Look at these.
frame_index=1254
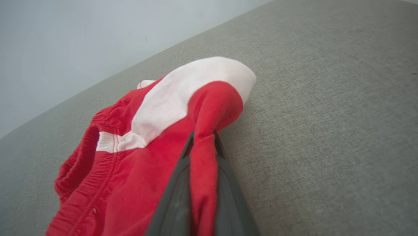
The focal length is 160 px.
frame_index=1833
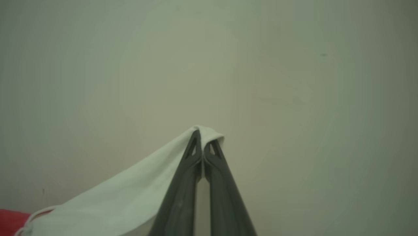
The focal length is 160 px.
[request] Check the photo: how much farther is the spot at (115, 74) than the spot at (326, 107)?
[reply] 5.3cm more distance.
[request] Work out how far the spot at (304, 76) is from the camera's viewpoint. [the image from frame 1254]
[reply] Around 15.3cm.
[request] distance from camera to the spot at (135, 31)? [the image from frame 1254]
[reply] I'd say 44.6cm.
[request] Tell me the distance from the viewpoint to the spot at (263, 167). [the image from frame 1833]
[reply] The spot at (263, 167) sits about 30.9cm away.
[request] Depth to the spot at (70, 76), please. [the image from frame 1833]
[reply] The depth is 34.3cm.
